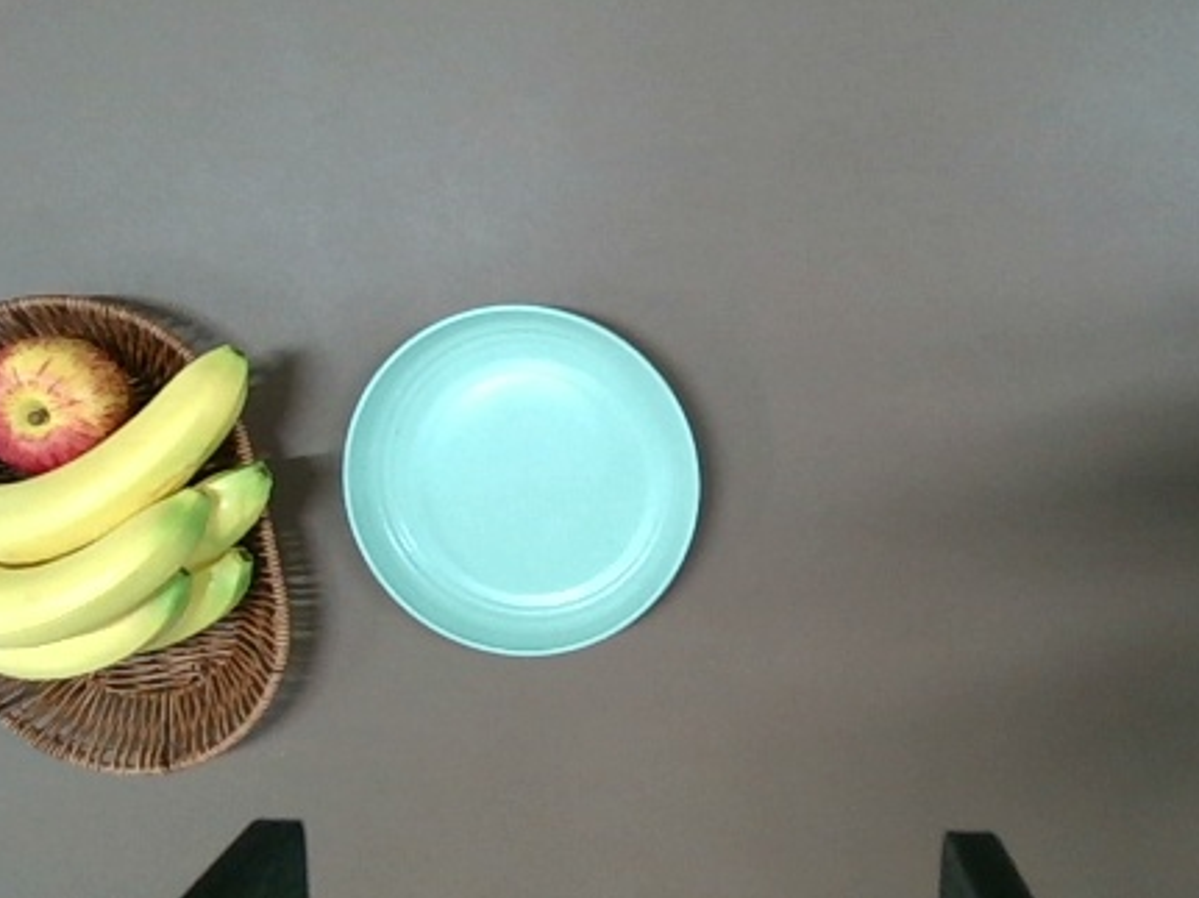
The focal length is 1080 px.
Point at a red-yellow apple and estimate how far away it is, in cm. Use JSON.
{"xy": [51, 401], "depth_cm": 54.8}
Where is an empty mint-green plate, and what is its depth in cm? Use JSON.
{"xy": [521, 479], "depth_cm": 61.8}
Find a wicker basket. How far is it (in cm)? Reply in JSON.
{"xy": [129, 724], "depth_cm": 64.1}
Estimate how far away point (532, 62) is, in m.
0.574
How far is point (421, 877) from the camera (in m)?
0.678
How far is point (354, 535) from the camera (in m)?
0.603
